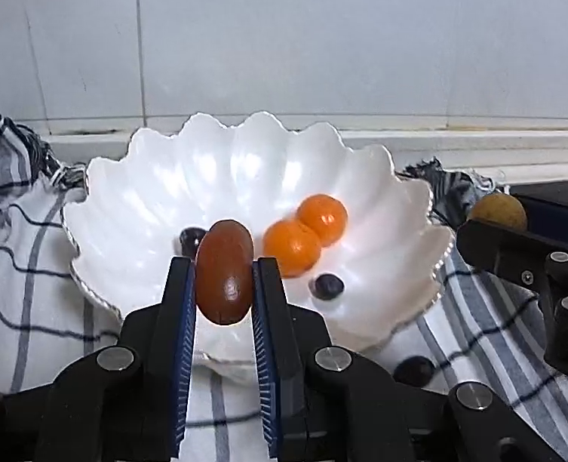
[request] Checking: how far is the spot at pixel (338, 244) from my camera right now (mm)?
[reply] 404 millimeters or so.
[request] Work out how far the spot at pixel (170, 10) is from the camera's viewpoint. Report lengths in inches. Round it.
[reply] Looks like 15 inches.
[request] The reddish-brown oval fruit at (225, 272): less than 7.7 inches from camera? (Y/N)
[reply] Y
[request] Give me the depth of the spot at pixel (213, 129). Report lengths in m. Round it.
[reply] Roughly 0.44 meters from the viewpoint.
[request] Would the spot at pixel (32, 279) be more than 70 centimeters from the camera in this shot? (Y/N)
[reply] N
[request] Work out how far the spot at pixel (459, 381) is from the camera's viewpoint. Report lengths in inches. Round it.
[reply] 12 inches from the camera.
